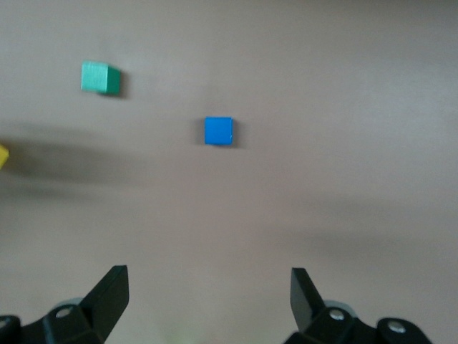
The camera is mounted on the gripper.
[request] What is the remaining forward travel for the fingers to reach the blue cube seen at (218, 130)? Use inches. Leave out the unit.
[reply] 14.3
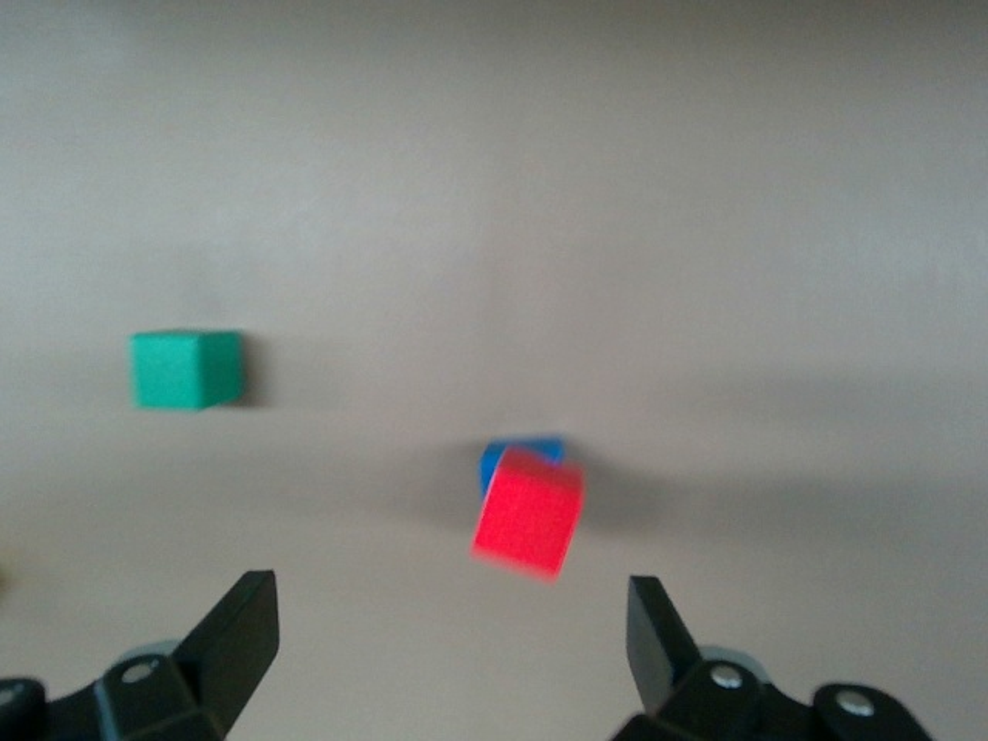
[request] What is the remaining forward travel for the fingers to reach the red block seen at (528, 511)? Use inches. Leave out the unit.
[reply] 5.9
